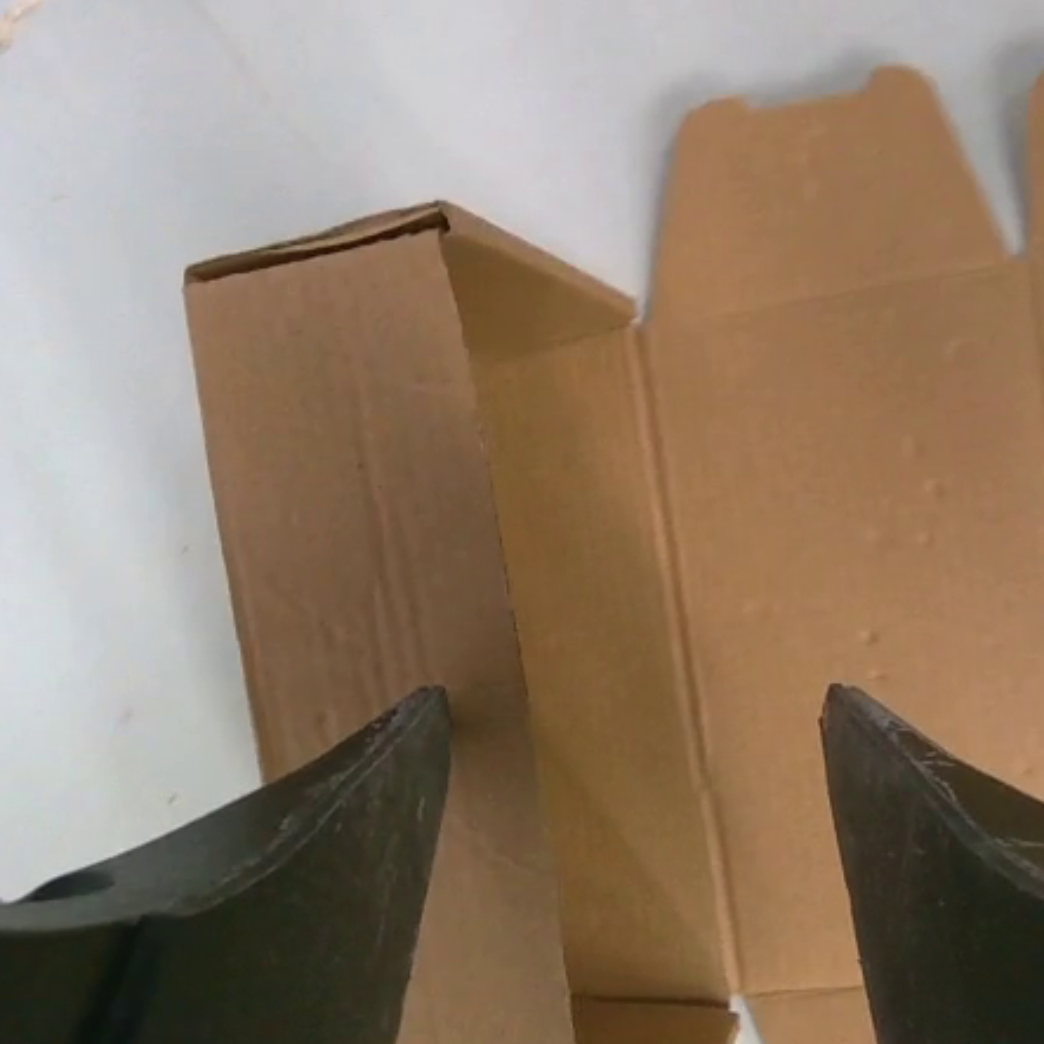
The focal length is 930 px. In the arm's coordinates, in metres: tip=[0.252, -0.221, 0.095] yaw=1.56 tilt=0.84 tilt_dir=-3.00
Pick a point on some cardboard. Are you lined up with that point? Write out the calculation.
Cardboard: pixel (910, 460)
Spot straight below the gripper: (689, 642)
Error right in the picture ~ 0.052 m
Error up in the picture ~ 0.044 m
Picture right, in the arm's axes = (cos(yaw), sin(yaw)) = (cos(1.56), sin(1.56)) = (0.011, 1.000)
Picture up, in the arm's axes = (-sin(yaw), cos(yaw)) = (-1.000, 0.011)
Move = error right * picture right + error up * picture up = 0.052 * (0.011, 1.000) + 0.044 * (-1.000, 0.011) = (-0.043, 0.052) m
Goal = tip + move = (0.252, -0.221) + (-0.043, 0.052) = (0.209, -0.169) m
Distance to move = sqrt((-0.043)**2 + 0.052**2) = 0.067 m
Lined up (within 0.02 m)? 0.067 >= 0.02, so no
